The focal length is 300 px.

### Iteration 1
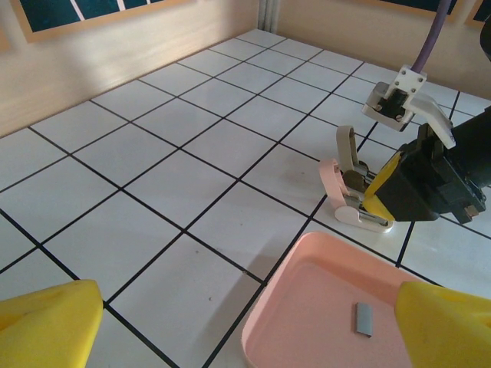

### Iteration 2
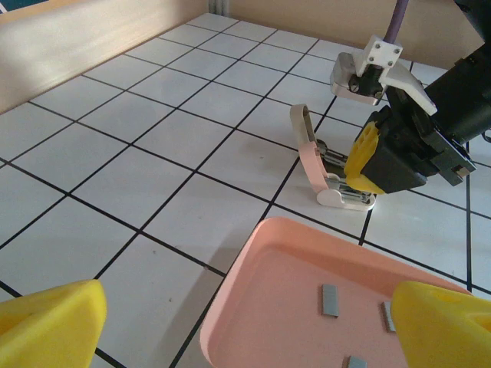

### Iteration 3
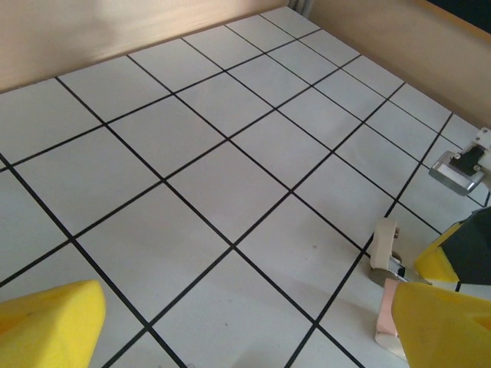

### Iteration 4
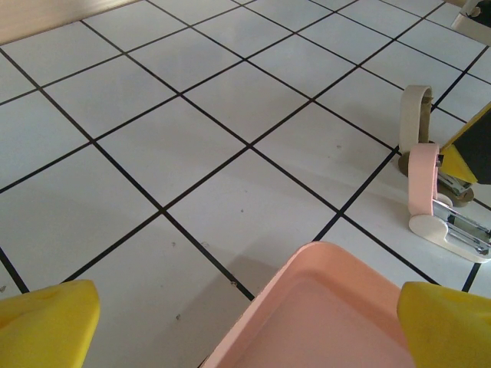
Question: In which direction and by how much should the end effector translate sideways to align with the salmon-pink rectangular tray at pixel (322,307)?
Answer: right by 4.9 centimetres

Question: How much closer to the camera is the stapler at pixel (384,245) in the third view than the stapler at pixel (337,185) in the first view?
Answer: 5.4 centimetres

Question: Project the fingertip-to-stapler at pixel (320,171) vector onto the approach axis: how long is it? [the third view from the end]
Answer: about 21.3 centimetres

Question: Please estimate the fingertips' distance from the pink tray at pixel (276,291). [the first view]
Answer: about 19.3 centimetres

